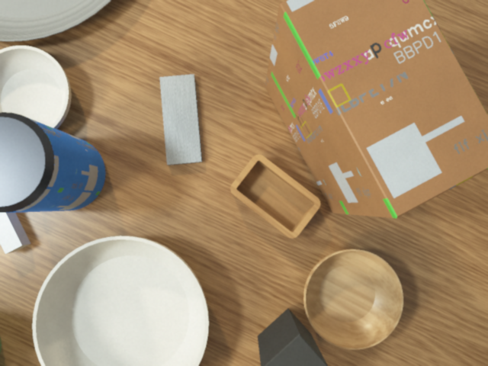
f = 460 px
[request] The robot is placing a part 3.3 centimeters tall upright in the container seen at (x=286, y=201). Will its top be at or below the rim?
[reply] No
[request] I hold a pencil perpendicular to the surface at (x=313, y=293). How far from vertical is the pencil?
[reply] 38 degrees
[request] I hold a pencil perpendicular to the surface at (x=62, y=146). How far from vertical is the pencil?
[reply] 90 degrees
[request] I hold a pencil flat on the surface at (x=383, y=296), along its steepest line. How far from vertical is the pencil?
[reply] 53 degrees
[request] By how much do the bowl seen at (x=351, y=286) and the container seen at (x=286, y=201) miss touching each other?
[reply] 2.8 centimeters
